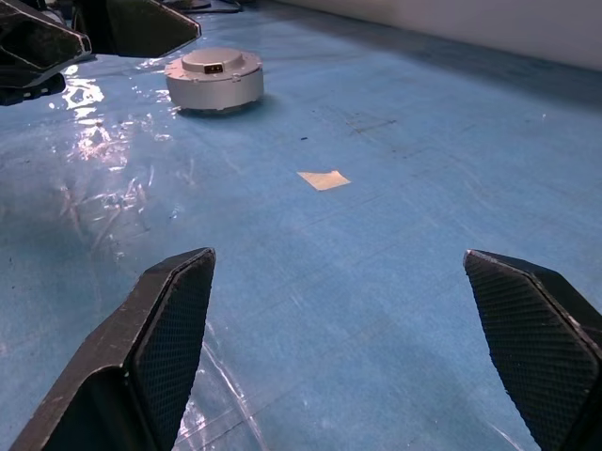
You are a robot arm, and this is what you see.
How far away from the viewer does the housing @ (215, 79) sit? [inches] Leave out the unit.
12.5
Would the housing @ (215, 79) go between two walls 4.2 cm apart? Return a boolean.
false
